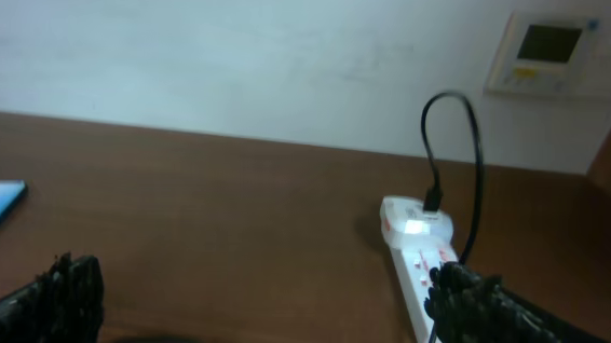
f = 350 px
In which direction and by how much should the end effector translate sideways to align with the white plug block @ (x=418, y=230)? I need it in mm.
right by 152 mm
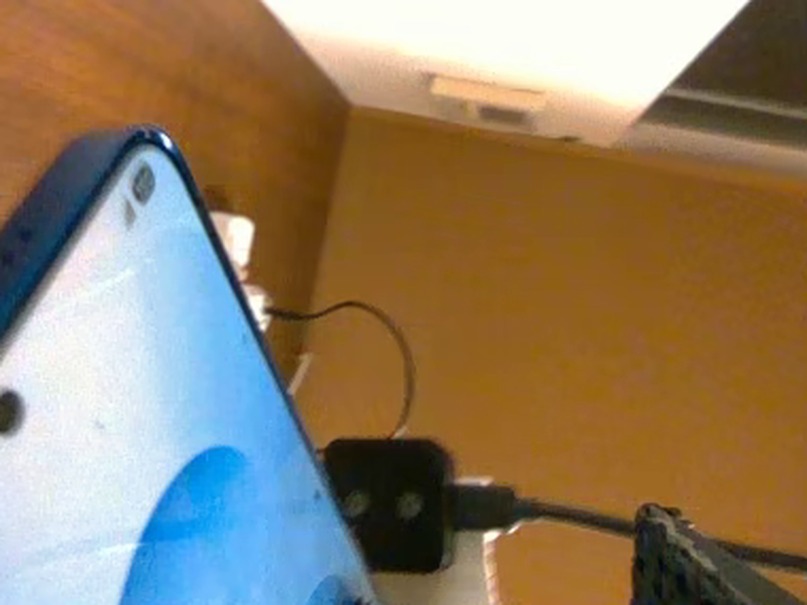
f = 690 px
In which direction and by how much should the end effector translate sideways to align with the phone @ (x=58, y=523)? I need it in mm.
left by 28 mm
